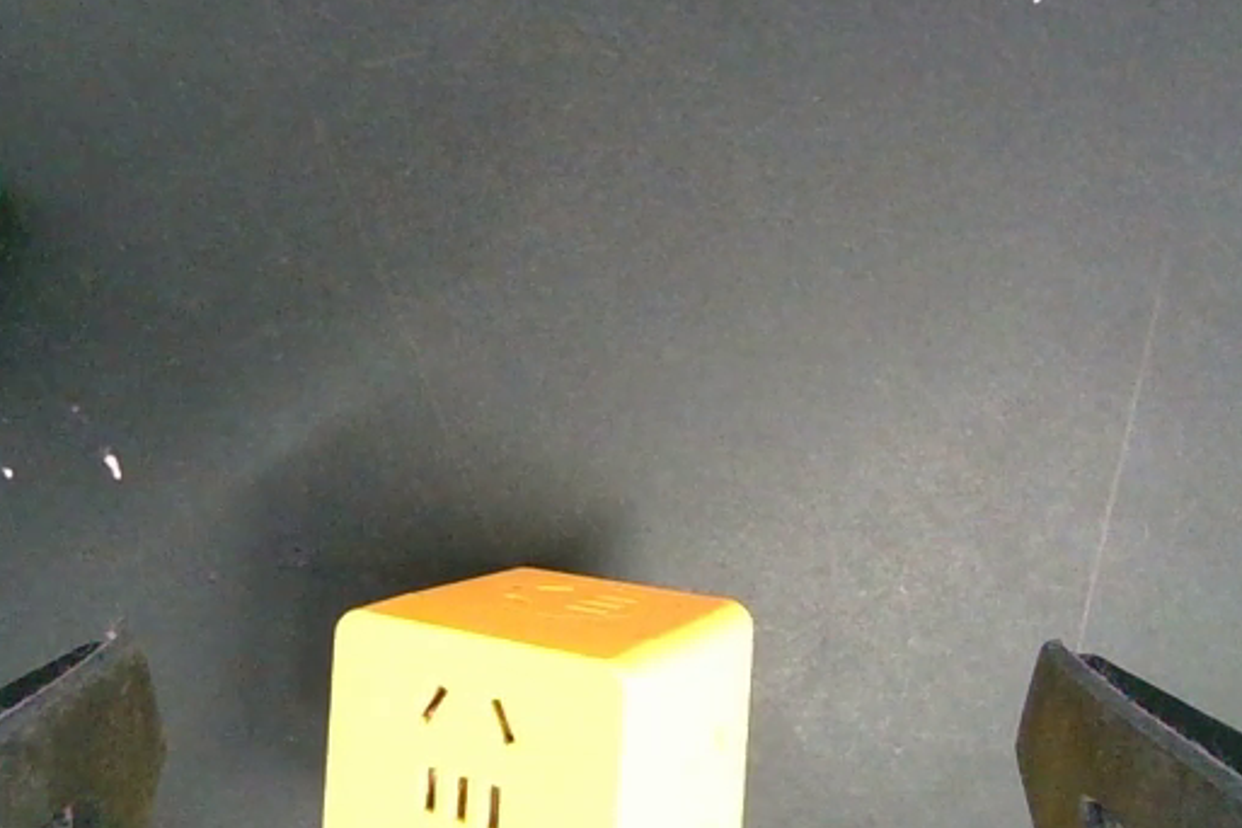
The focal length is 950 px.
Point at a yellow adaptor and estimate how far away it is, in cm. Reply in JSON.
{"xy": [538, 744], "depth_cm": 14.9}
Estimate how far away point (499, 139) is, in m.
0.22
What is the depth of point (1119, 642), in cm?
25.5
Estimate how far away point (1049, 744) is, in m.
0.09
